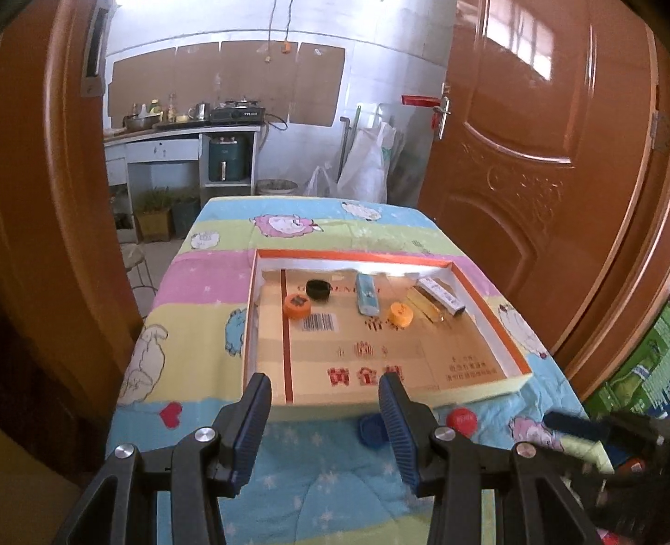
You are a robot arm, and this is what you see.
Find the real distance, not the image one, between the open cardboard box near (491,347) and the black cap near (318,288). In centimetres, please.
23.6
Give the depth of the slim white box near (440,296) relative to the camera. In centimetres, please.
37.2
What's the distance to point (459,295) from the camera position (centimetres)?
39.4
